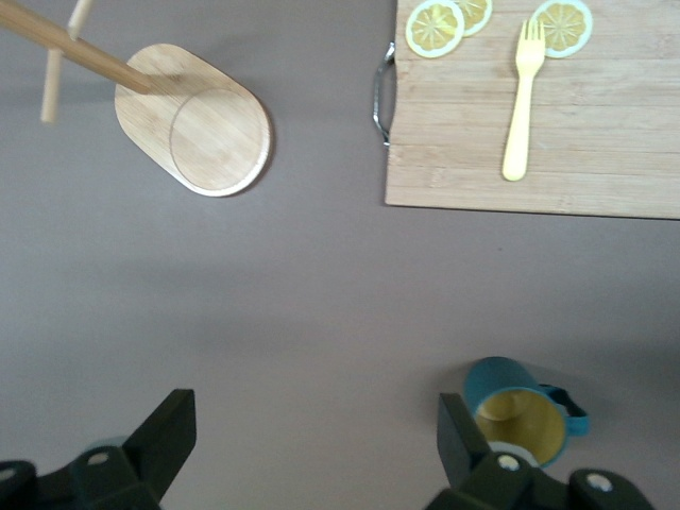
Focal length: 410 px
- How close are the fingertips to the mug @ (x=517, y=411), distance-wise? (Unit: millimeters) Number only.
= 370
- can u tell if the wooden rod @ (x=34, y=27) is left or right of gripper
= left
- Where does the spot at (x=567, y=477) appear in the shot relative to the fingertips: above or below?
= below
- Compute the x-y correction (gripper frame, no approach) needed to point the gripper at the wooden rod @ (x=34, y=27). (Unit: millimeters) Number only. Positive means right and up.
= [-252, 243]
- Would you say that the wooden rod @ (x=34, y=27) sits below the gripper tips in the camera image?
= no
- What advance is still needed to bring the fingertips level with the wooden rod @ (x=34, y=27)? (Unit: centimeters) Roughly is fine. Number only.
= 21
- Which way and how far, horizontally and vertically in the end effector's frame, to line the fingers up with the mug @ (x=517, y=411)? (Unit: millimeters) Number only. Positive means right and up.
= [203, -131]
